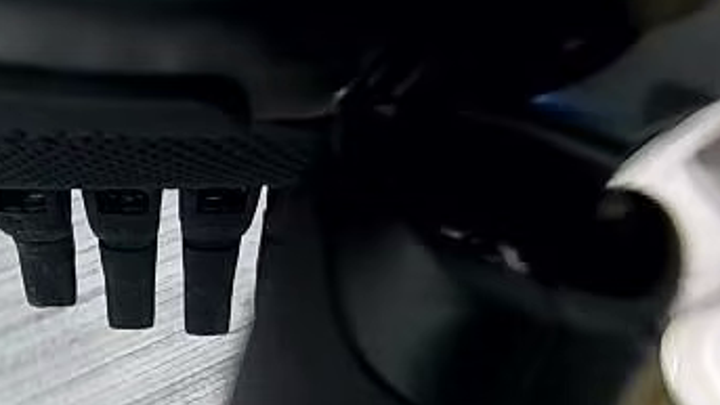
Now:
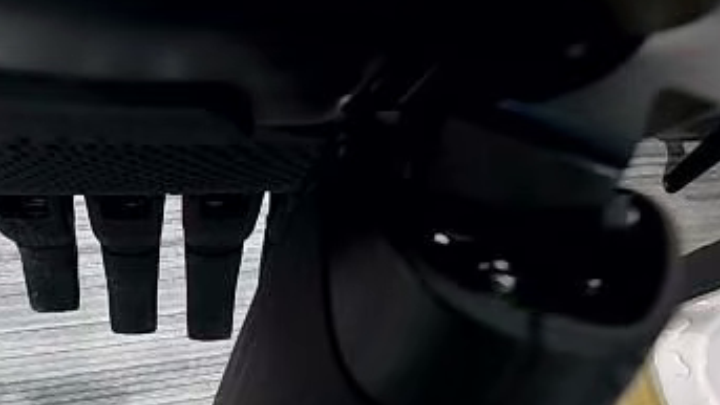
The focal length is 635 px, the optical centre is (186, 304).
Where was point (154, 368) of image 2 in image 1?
[146, 400]
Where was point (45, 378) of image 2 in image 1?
out of view
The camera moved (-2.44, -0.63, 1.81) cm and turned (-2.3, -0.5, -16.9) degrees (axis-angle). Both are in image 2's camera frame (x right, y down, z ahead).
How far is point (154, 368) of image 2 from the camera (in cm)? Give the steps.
In image 1: (146, 400)
Lens distortion: small
Without the rotation = (146, 400) rotated by (2.3, 0.5, 16.9) degrees = (129, 360)
Parallax in x = 129 - 154 = -25 px
Pixels from centre = 129 - 186 = -57 px
Depth = (focal length × move right - pixels from centre × move ahead) / parallax = (635 × (-2.44) - (-57) × 1.81) / (-25) = (-1549.4 - (-103.17)) / (-25) = -1446.23 / (-25) = 57.8 cm
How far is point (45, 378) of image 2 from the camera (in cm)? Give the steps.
In image 1: out of view, so can't triangulate
Depth ≈ 54.9 cm
